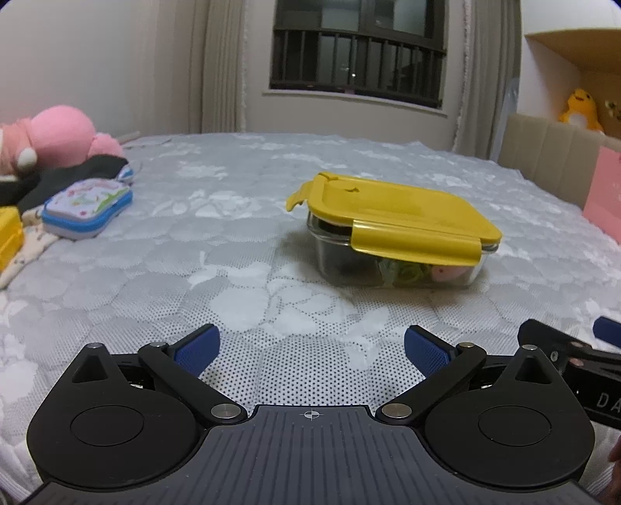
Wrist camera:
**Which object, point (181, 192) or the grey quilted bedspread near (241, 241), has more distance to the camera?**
Looks like point (181, 192).

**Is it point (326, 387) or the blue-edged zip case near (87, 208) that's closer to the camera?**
Looks like point (326, 387).

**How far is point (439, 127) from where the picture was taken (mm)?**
1991 mm or so.

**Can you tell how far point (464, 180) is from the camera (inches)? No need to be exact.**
Around 29 in.

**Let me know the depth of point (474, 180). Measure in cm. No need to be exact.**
Close to 75 cm.

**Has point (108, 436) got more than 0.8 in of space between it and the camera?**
Yes

